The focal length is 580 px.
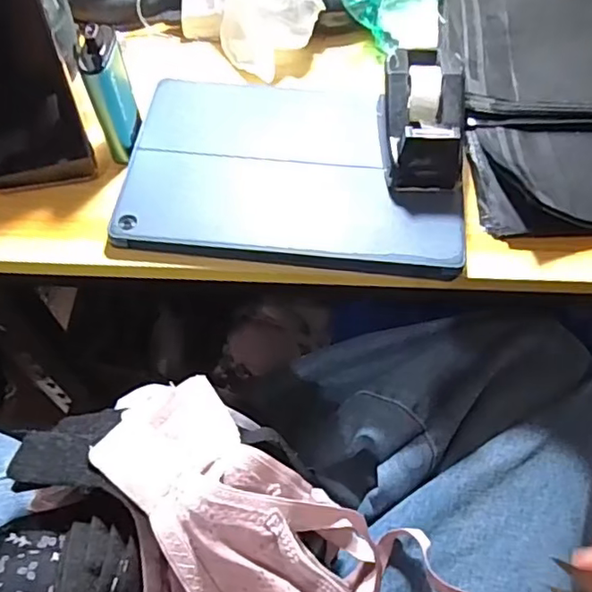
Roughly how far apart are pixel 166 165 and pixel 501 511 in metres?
0.350

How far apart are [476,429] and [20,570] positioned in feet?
1.041

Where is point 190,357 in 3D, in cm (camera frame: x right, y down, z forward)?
(-19.1, 11.0, 104.5)

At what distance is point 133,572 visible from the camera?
0.277 metres

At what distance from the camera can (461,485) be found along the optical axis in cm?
42.3

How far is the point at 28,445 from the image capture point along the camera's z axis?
1.001 ft

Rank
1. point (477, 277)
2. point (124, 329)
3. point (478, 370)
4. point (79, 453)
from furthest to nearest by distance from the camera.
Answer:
point (124, 329)
point (478, 370)
point (477, 277)
point (79, 453)

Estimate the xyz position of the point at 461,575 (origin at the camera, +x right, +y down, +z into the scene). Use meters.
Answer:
(0.117, 0.197, 0.408)

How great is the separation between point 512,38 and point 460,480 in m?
0.355

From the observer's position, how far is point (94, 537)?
0.926 feet

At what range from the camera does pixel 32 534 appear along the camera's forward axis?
0.958 ft

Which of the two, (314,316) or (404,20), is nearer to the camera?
(404,20)

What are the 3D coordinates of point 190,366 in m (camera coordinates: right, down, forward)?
(-0.192, 0.127, 1.048)

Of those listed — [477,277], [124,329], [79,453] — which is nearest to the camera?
[79,453]

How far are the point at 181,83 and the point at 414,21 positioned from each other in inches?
7.93

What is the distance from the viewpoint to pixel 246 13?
47.5cm

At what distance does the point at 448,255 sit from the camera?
0.381 meters

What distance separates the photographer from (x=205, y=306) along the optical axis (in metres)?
1.039

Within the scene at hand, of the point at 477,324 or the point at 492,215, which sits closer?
the point at 492,215

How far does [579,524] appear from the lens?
43.4 cm

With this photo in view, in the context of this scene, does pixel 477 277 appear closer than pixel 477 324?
Yes

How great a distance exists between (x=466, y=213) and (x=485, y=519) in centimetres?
22.1

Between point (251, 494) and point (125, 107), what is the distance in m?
0.283
